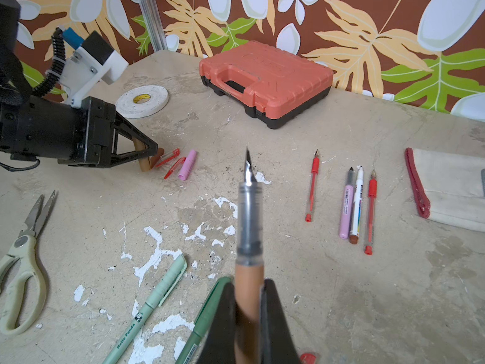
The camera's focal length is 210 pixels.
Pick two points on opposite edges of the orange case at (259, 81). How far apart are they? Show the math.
True span ≈ 27.8 cm
Endpoints: (203, 58), (314, 104)
Span in pixels = √((314 - 203)² + (104 - 58)²) = 120 px
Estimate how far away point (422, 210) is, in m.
0.28
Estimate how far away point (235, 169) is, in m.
0.36
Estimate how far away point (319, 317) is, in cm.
22.1
